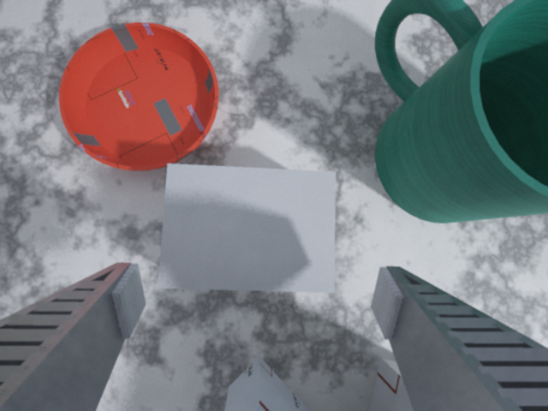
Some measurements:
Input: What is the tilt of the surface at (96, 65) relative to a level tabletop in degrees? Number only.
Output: 60
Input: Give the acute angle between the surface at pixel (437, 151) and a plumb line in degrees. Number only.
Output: 0
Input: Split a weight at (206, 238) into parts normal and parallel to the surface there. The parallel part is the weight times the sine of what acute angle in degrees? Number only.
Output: 0
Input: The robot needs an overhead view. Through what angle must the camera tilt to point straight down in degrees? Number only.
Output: 8
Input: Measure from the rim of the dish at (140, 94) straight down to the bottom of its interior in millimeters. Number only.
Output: 12
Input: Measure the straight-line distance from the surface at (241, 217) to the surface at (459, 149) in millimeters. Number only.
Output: 86
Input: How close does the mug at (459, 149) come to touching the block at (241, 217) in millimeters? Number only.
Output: 36
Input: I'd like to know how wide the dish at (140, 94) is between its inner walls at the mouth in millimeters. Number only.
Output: 77
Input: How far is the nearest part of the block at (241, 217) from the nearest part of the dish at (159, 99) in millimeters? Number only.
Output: 8
